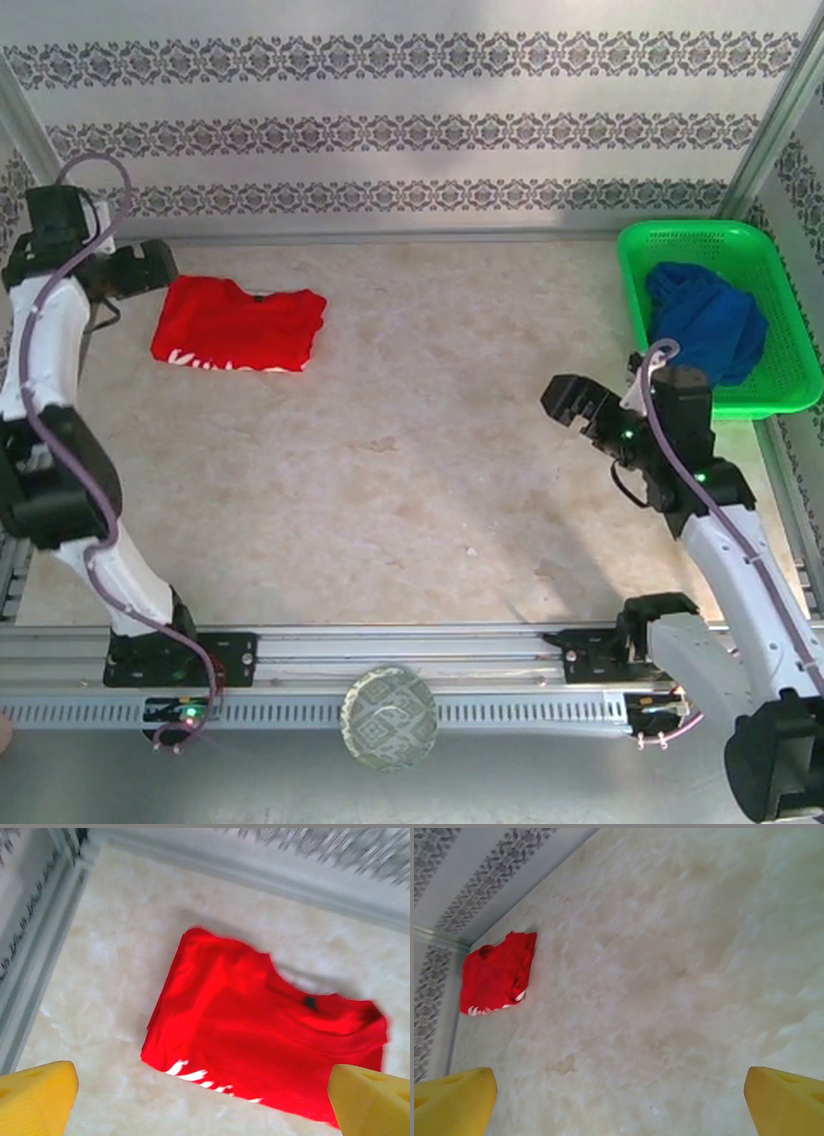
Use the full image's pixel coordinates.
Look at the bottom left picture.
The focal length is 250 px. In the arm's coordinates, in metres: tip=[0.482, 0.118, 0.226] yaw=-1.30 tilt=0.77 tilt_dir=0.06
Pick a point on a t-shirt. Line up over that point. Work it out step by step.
T-shirt: at (255, 1039)
Spot straight below the gripper: (168, 1065)
Offset right in the image ≈ 0.092 m
Offset up in the image ≈ 0.027 m
Image right, in the arm's axes = (cos(yaw), sin(yaw)) = (cos(-1.30), sin(-1.30)) = (0.267, -0.964)
Image up, in the arm's axes = (-sin(yaw), cos(yaw)) = (0.964, 0.267)
Move = offset right · image right + offset up · image up = 0.092 · (0.267, -0.964) + 0.027 · (0.964, 0.267) = (0.051, -0.081) m
New position = tip + move = (0.482, 0.118) + (0.051, -0.081) = (0.533, 0.037) m
Length of the move = √(0.051² + (-0.081)²) = 0.096 m
Lined up already (within 0.02 m)? 0.096 ≥ 0.02, so no
